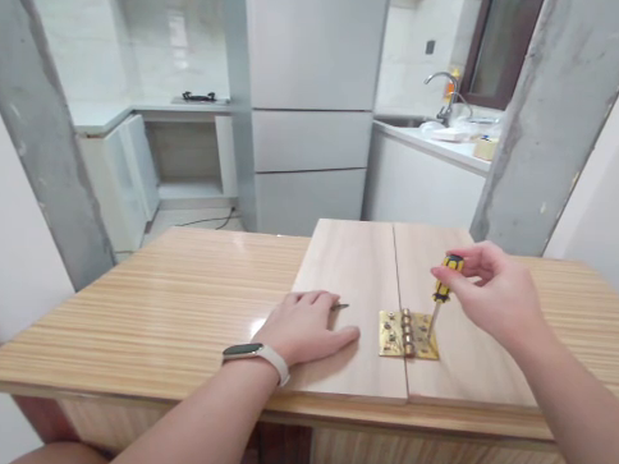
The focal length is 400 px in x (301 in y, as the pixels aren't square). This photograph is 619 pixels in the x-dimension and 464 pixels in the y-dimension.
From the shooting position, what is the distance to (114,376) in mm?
476

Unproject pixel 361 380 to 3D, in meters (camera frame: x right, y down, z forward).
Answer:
(0.062, 0.224, 0.452)

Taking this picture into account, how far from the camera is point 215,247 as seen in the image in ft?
2.65

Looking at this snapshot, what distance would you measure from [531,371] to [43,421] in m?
0.62

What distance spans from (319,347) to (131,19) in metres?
2.96

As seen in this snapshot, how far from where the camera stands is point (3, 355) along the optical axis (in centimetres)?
52.1

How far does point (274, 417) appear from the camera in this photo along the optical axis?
43.7cm

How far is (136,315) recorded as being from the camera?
1.935 feet

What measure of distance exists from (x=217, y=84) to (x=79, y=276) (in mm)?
2399

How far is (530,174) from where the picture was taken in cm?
86.0

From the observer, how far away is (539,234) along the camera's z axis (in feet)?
2.88

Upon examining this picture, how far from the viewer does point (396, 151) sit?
5.491ft

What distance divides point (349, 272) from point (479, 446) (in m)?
0.36

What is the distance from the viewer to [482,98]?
2145mm

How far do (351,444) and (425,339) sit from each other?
17.9 centimetres

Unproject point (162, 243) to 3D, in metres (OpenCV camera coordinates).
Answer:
(-0.283, 0.029, 0.824)

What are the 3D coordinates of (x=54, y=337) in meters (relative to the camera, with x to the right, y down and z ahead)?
(-0.316, 0.177, 0.543)
